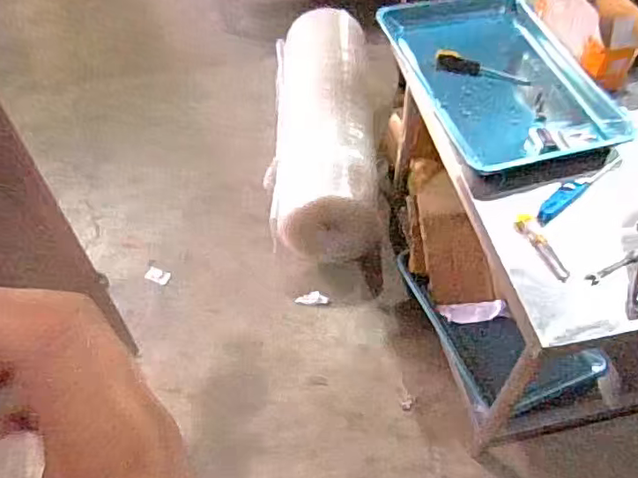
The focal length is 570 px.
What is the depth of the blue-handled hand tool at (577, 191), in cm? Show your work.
Edges: (536, 219), (618, 152)
True size parallel to the image plane ≈ 21.0 cm
Apparent size = √((618 - 536)² + (219 - 152)²) = 106 px
Distance = focal length × true size / apparent size = 570 × 21.0 / 106 = 112.9 cm
